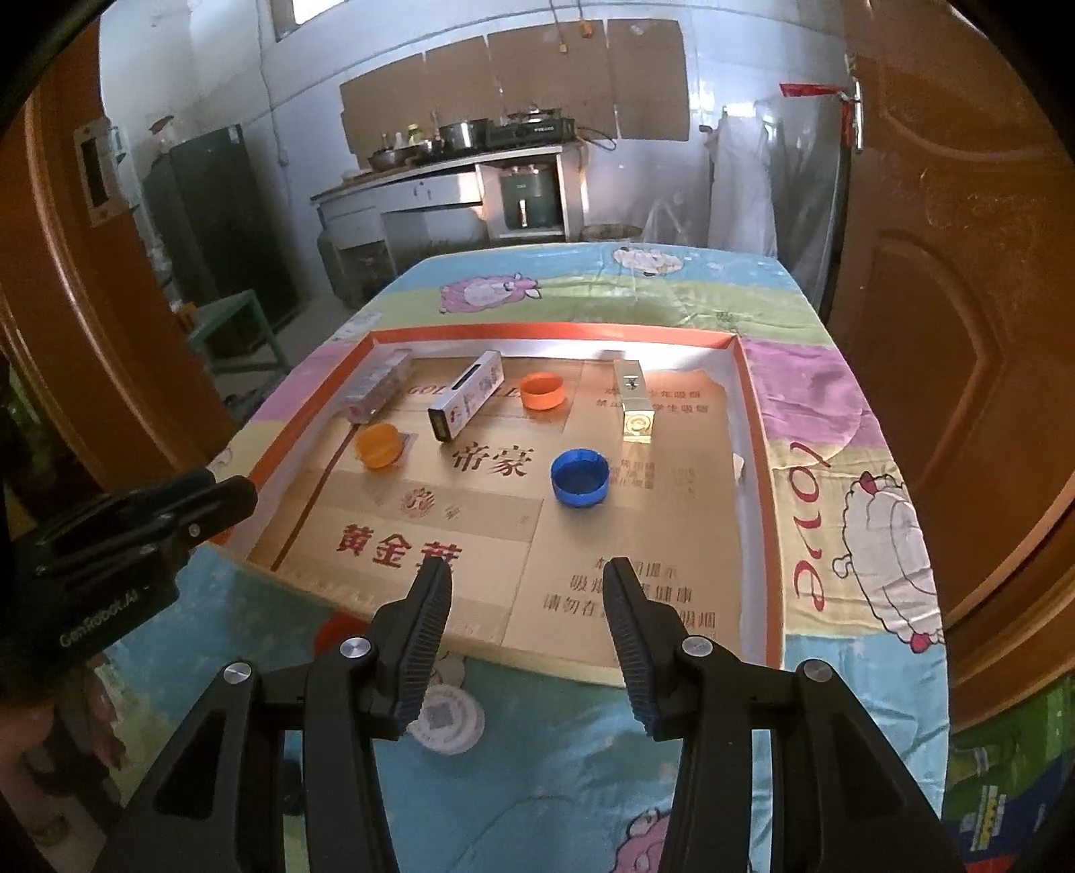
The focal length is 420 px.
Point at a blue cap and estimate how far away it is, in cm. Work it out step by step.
Pixel: (580, 471)
Endpoints: (551, 478), (609, 478)
Apparent size = 609 - 551 = 58 px
Actual size: about 3.0 cm
Distance from the camera = focal length * actual size / apparent size = 420 * 3.0 / 58 = 21.7 cm
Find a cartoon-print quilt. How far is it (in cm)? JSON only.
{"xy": [565, 783], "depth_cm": 12.3}
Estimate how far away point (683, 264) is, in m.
0.437
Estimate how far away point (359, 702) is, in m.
0.064
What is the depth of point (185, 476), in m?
0.154
